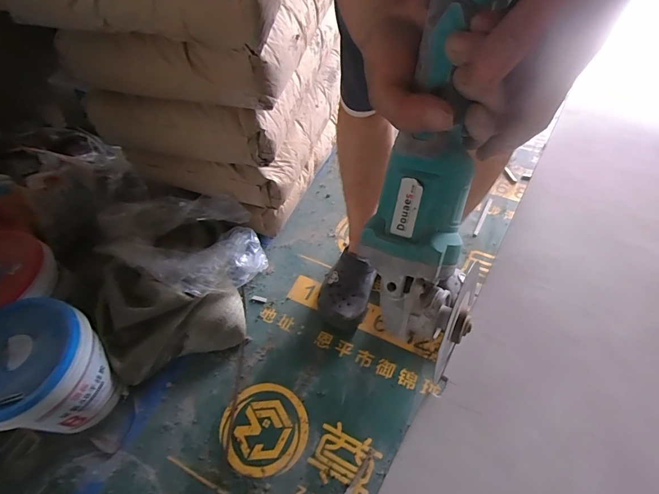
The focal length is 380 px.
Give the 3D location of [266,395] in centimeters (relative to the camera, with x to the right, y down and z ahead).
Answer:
(-12.6, 29.9, 75.5)

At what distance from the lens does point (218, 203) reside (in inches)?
32.65

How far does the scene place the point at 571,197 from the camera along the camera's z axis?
39.9 cm

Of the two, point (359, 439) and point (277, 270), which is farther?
point (277, 270)

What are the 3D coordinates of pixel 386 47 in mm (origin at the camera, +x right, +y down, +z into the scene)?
(42, -145, 273)

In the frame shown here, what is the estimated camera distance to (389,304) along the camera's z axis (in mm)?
285

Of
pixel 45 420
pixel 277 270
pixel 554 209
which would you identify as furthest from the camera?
pixel 277 270

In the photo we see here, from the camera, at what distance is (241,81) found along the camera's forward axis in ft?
1.905

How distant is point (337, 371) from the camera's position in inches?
30.23

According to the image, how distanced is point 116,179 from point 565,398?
41.47 inches

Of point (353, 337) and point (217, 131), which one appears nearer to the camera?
point (217, 131)

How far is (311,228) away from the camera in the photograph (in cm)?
97.6

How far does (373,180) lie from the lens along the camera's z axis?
67.5cm

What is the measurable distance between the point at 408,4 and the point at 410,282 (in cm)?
20.9

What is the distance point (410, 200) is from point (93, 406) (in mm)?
753

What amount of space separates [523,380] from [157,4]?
23.45 inches

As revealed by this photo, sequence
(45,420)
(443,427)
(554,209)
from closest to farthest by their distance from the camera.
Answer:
(443,427) < (554,209) < (45,420)

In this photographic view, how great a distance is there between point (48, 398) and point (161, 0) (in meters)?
0.618

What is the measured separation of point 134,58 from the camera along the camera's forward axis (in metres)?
0.636

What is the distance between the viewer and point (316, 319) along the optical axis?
82.7 centimetres

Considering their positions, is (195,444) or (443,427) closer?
(443,427)

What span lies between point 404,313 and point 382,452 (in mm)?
514

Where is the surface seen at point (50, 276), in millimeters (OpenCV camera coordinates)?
(-569, 61, 775)
